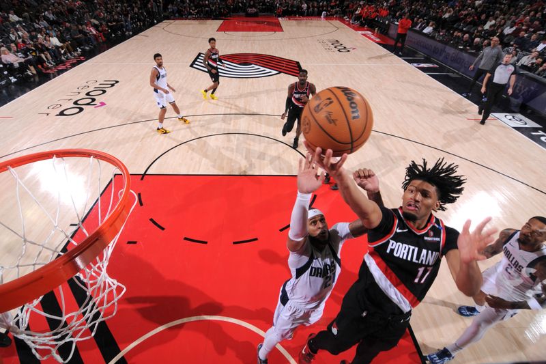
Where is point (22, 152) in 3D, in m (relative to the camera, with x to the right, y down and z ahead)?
(-5.22, -0.61, 6.04)

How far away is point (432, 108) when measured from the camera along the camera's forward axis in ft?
27.9

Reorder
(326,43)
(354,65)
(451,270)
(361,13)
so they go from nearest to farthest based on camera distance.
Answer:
(451,270)
(354,65)
(326,43)
(361,13)

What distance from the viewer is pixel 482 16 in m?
14.0

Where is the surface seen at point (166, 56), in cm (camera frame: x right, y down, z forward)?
(-459, -544, 1258)

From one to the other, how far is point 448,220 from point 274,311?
323 centimetres

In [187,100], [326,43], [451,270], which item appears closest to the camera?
[451,270]

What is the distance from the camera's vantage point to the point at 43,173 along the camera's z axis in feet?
17.9

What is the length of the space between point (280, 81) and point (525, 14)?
11566 millimetres

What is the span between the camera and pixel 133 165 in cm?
570

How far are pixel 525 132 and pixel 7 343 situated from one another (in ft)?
34.7

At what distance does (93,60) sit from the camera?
12.0 metres

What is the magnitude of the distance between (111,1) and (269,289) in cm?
2287

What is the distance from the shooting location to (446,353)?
9.56 feet

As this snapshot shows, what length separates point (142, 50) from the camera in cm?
1340

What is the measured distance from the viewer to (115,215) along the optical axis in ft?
8.10

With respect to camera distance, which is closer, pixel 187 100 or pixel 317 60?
pixel 187 100

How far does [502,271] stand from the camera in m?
2.72

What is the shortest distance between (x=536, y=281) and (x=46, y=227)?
19.6ft

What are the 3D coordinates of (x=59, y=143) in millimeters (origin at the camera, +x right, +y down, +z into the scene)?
(-4714, -857, 6402)

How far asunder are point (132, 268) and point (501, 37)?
50.8 ft

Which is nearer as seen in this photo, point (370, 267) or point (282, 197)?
point (370, 267)

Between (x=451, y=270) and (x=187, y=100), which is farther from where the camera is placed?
(x=187, y=100)
